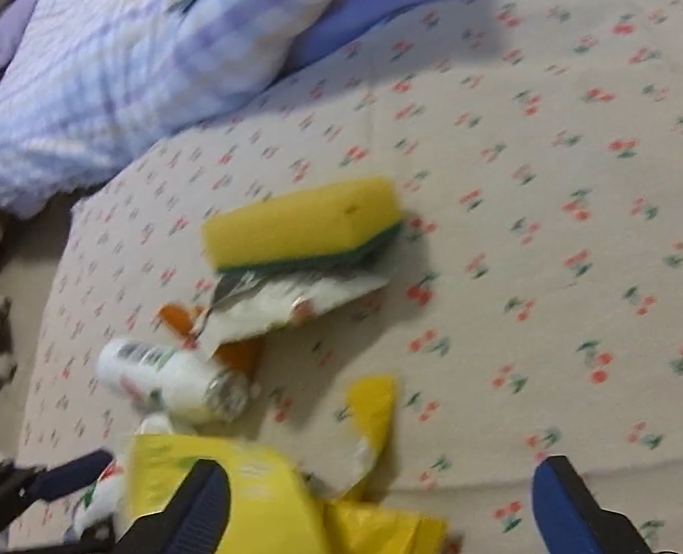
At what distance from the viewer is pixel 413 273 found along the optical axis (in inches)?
9.75

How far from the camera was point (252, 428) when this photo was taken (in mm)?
248

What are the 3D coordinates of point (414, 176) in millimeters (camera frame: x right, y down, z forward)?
(40, -57, 279)

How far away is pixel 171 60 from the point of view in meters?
0.38

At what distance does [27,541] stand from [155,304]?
0.757 feet

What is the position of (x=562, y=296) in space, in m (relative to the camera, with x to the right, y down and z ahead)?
(0.096, 0.007, 0.205)

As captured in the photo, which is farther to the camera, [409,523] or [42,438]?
[42,438]

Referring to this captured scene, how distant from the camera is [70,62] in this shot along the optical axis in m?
0.57

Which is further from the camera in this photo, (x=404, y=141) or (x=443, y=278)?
(x=404, y=141)

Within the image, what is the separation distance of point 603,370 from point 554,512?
0.406ft

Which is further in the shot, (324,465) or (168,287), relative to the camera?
(168,287)

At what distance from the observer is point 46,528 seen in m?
0.30

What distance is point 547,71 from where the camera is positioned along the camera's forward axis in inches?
10.66

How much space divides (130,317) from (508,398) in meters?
0.28

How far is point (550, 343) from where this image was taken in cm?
19.8

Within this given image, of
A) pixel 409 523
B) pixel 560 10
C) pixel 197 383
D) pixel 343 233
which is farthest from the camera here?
pixel 560 10

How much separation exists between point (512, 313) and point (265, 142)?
0.772 feet

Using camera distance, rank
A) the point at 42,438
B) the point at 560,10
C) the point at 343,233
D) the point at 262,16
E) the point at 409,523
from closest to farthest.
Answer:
the point at 409,523 → the point at 343,233 → the point at 560,10 → the point at 262,16 → the point at 42,438

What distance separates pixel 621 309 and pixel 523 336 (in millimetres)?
45

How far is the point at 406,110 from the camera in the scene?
308 millimetres

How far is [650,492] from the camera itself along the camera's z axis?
0.485ft

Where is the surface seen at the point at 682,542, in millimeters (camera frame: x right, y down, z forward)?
(123, 94, 132)

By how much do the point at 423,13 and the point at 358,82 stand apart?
0.230ft
